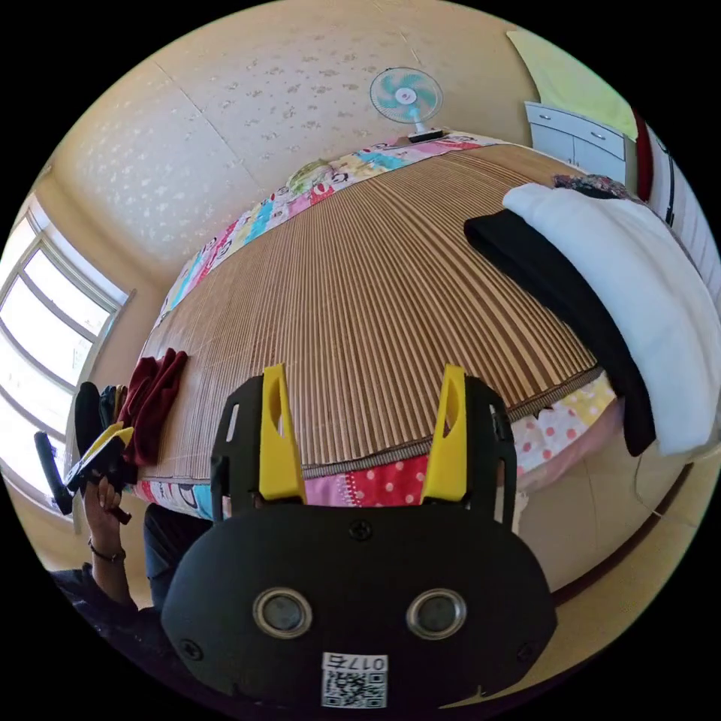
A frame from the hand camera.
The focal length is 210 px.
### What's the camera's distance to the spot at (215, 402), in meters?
about 0.318m

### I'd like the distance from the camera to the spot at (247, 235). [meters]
about 0.758m

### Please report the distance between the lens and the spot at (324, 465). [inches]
about 8.0in

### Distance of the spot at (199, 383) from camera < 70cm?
yes

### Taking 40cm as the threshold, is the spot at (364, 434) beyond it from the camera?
no

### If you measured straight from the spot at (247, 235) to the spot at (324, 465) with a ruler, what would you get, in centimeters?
about 101.3cm

